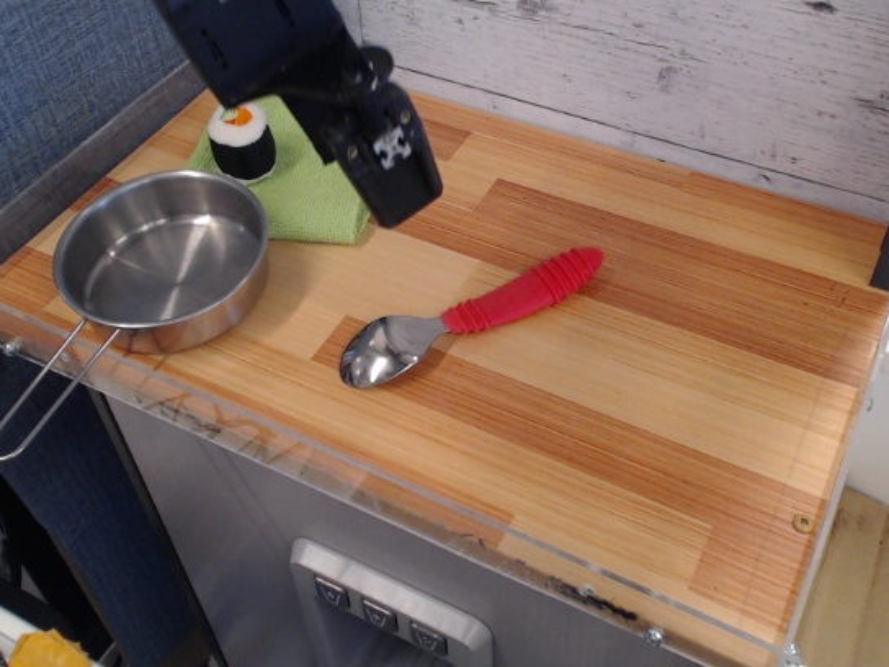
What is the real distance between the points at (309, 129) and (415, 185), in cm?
6.2
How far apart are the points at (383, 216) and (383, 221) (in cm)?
0.3
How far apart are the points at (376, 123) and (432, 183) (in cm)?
4.4
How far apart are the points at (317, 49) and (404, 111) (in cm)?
3.3
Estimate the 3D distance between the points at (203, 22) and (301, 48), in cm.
3.2
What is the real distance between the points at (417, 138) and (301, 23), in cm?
5.0
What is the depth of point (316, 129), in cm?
37.8
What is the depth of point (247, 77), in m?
0.309
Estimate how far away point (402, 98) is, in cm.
30.8
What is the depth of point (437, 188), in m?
0.339
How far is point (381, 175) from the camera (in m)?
0.330
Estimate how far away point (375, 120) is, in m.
0.300
